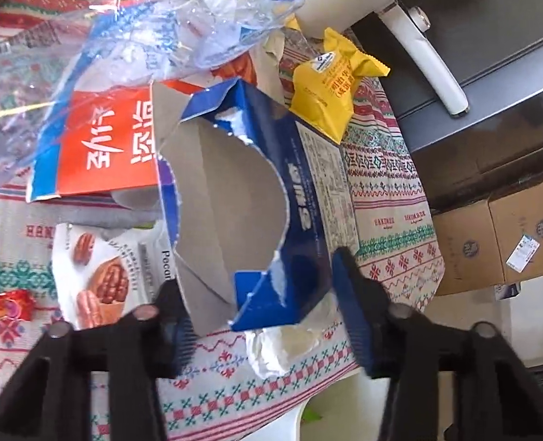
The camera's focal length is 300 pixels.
Prompt: What's the z-distance of the blue box @ column 256, row 214 from the camera? (in cm) Roughly is fine.
Response: The blue box @ column 256, row 214 sits about 10 centimeters away.

Prompt: Could you work out the distance between the spot at pixel column 146, row 3 and the blue box @ column 256, row 214? (in cm) Roughly is fine.
Response: That's roughly 12 centimeters.

Prompt: Give the range difference of the spot at pixel column 466, row 265 relative to the spot at pixel column 204, row 122. (in cm) Roughly is fine.
Response: Approximately 83 centimeters.

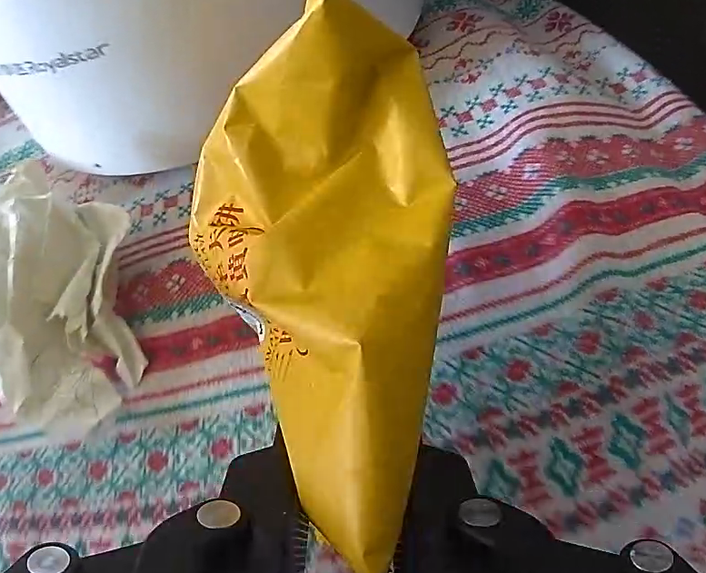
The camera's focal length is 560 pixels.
Prompt: What's the z-distance of the cloth @ column 663, row 335 from the camera? (in cm) Roughly is fine.
Response: The cloth @ column 663, row 335 sits about 14 centimeters away.

Prompt: Could you work out the distance between the cloth @ column 663, row 335 and the spot at pixel column 488, row 458? (in cm) Roughly is fine.
Response: That's roughly 6 centimeters.

